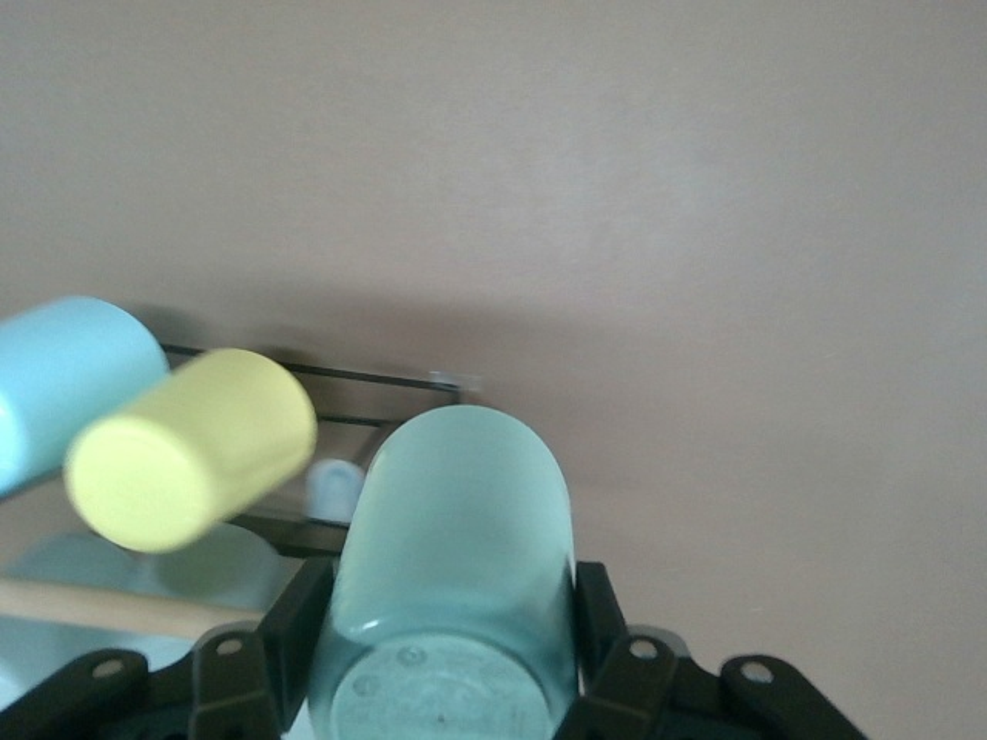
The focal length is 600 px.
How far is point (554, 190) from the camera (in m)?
0.357
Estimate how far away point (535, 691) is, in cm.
11.5
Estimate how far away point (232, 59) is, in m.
0.343
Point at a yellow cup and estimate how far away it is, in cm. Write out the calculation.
Location: (187, 455)
Endpoints: (151, 390), (232, 514)
Size in the image = √((232 - 151)² + (514 - 390)²) = 148 px
True size ≈ 6.0 cm
Distance from the camera = focal length × true size / size in the image = 600 × 6.0 / 148 = 24.3 cm
